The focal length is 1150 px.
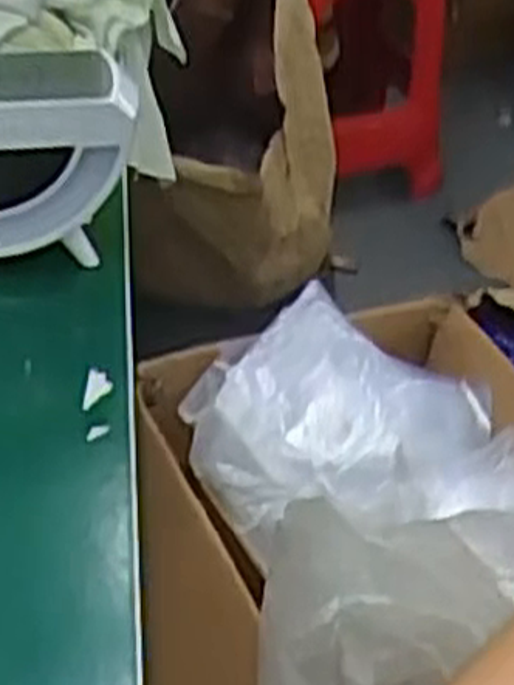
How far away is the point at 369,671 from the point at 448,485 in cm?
37.8

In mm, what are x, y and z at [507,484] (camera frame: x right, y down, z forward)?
(250, 141, 1142)

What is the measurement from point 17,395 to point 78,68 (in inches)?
6.01

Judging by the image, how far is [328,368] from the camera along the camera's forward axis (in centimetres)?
118.7

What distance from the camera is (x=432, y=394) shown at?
1245 mm

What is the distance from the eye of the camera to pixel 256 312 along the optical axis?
1596mm

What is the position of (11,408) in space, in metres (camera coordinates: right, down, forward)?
(-0.109, 0.030, 0.513)

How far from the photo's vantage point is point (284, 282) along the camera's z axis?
1.545m

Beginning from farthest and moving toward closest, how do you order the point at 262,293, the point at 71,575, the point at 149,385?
the point at 262,293 → the point at 149,385 → the point at 71,575

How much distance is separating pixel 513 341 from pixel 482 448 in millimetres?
257

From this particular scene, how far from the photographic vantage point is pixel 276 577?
2.828 feet

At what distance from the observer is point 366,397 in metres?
1.187

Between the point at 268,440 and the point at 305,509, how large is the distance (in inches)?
12.95

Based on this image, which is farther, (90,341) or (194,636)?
(194,636)

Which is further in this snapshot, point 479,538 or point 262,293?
point 262,293

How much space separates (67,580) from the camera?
43.5 centimetres

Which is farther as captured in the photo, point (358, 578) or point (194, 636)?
point (194, 636)

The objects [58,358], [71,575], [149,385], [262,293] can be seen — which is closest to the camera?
[71,575]

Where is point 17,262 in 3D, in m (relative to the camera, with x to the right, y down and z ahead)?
(-0.117, -0.038, 0.574)

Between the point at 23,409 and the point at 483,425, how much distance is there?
0.771 meters

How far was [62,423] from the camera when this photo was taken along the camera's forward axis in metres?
0.506

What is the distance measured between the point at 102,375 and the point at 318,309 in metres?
0.702

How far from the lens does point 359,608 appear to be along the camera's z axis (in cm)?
77.3
